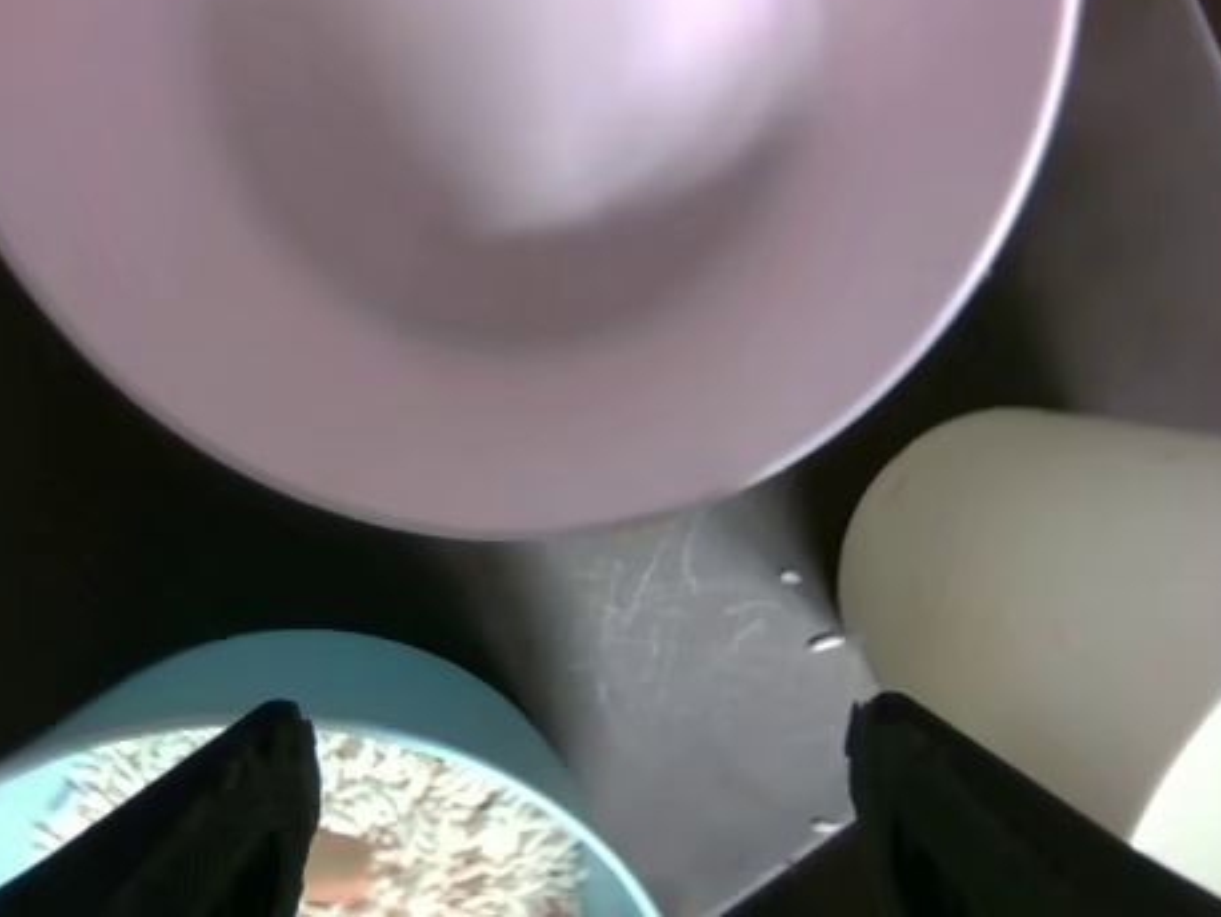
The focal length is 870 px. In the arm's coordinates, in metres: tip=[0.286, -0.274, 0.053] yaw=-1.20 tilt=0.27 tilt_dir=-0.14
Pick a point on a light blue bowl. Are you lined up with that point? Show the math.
Light blue bowl: pixel (374, 689)
Where the gripper would land: (524, 558)
Error right in the image ≈ -0.023 m
Error up in the image ≈ -0.010 m
Image right, in the arm's axes = (cos(yaw), sin(yaw)) = (cos(-1.20), sin(-1.20)) = (0.362, -0.932)
Image up, in the arm's axes = (-sin(yaw), cos(yaw)) = (0.932, 0.362)
Move = error right × image right + error up × image up = -0.023 × (0.362, -0.932) + (-0.010) × (0.932, 0.362) = (-0.018, 0.018) m
Target = tip + move = (0.286, -0.274) + (-0.018, 0.018) = (0.268, -0.256) m
Length of the move = √((-0.018)² + 0.018²) = 0.025 m
Lined up (within 0.02 m)? 0.025 ≥ 0.02, so no
